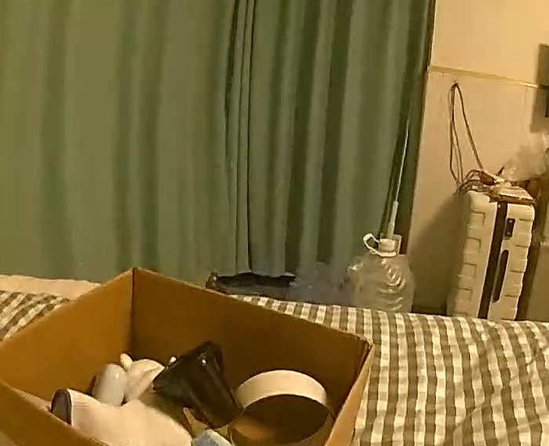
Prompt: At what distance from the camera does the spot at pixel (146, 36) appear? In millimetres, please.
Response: 1549 mm

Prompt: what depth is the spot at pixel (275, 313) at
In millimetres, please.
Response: 359 mm

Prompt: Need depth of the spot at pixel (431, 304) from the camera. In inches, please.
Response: 88.7 in

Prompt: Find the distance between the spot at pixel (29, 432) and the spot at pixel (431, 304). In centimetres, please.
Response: 224.3 cm

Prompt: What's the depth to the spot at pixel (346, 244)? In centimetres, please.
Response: 237.6 cm

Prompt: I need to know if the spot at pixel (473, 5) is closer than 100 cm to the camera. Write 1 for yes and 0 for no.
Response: 0

